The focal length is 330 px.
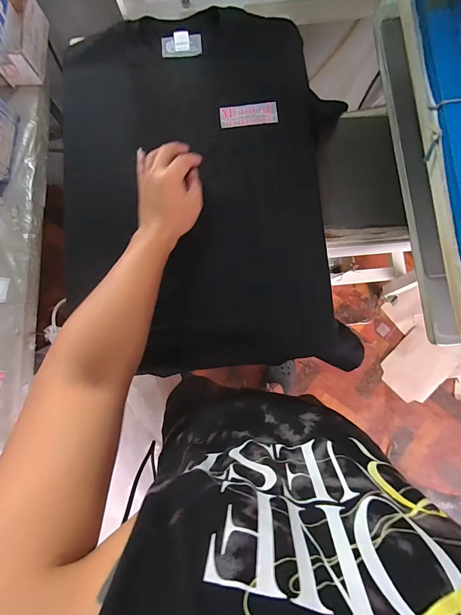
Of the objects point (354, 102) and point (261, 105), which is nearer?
point (261, 105)

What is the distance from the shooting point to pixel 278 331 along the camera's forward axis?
0.52 metres

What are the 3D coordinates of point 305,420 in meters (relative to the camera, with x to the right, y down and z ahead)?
(0.095, 0.144, 0.415)

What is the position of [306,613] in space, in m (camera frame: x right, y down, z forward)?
(0.037, 0.150, 0.159)

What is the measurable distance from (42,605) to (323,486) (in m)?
0.20

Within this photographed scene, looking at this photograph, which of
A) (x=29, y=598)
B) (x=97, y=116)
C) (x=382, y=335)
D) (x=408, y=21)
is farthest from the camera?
(x=382, y=335)

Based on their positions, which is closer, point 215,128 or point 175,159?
point 175,159

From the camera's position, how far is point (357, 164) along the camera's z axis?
2.033 ft

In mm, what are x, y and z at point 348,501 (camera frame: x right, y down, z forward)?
(90, 147, 246)

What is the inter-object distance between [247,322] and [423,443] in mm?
1143

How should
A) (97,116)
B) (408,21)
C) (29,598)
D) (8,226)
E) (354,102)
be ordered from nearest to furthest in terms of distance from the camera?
1. (29,598)
2. (408,21)
3. (97,116)
4. (8,226)
5. (354,102)

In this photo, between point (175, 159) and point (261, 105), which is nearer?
point (175, 159)

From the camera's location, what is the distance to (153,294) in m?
0.42

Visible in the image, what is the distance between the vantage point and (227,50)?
0.57m

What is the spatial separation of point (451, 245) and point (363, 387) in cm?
99.8

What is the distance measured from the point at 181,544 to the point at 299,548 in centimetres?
7.2

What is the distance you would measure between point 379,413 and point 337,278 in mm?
583

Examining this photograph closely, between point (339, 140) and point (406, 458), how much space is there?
120.8cm

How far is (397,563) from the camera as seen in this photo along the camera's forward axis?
0.19 metres

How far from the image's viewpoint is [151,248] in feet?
1.39

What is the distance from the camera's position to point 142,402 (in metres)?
0.78

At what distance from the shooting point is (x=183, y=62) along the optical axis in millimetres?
575

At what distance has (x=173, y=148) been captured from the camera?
0.47m
